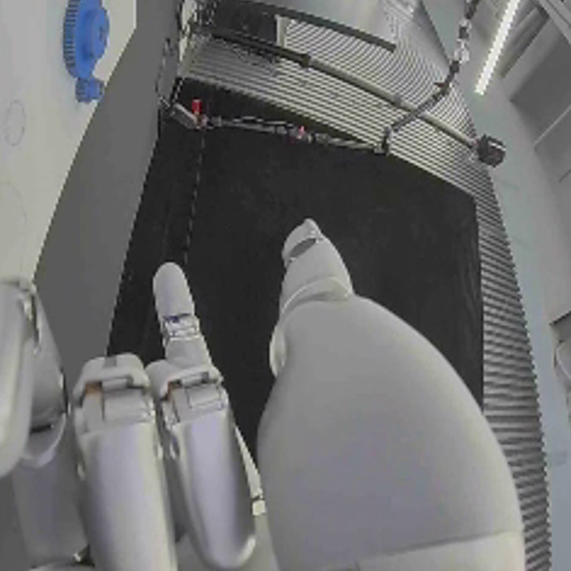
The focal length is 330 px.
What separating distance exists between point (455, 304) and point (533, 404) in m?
0.81

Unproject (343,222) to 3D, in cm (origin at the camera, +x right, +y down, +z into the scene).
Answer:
(20.1, -17.6, 112.0)

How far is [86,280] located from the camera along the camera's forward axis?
36.4 cm

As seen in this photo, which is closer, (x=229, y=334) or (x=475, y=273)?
(x=229, y=334)

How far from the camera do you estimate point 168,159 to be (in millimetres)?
969

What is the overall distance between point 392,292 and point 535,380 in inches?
45.84

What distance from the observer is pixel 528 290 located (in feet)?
5.72

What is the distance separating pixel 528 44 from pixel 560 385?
2705 millimetres

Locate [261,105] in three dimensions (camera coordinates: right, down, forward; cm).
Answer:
(-8.1, -49.6, 106.8)

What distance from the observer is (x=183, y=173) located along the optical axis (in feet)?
3.19

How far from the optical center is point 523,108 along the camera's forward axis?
2.54 m

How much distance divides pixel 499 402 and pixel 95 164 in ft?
5.62

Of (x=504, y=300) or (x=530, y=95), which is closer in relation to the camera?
(x=504, y=300)

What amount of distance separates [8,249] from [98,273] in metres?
0.25

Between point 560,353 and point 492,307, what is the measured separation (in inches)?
29.24

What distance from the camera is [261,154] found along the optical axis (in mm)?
1089

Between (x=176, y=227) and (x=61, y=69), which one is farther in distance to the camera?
(x=176, y=227)

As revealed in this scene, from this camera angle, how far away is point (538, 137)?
2396 mm

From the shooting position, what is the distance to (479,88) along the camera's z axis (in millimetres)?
2303

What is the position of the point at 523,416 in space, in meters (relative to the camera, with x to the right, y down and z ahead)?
(1.250, 0.522, 1.390)

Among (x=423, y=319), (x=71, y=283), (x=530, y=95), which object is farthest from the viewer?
(x=530, y=95)

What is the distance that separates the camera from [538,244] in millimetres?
1958

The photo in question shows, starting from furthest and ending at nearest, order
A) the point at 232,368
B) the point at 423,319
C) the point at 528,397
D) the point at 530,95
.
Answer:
1. the point at 530,95
2. the point at 528,397
3. the point at 423,319
4. the point at 232,368
